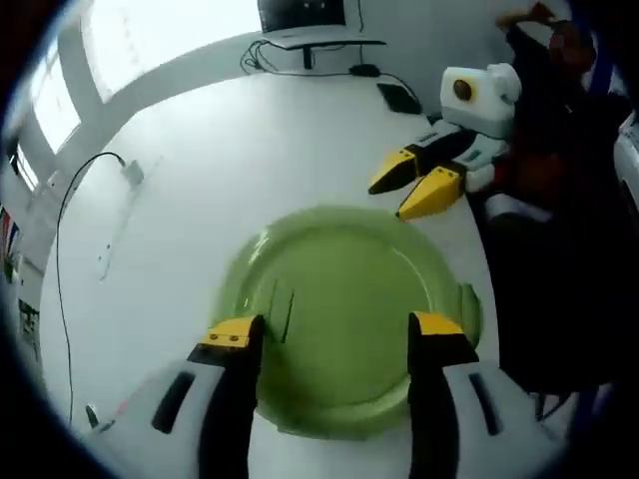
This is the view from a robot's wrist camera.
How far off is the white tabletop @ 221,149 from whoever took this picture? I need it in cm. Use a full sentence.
From where the picture was taken, the white tabletop @ 221,149 is about 33.5 cm away.
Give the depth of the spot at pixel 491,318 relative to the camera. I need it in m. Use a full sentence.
From the lens, the spot at pixel 491,318 is about 0.174 m away.
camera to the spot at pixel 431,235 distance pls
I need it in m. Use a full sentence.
The depth of the spot at pixel 431,235 is 0.233 m.
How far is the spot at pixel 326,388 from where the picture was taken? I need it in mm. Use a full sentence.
The camera is separated from the spot at pixel 326,388 by 97 mm.
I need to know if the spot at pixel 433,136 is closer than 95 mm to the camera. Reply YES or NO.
NO.
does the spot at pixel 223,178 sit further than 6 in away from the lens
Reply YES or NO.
YES.
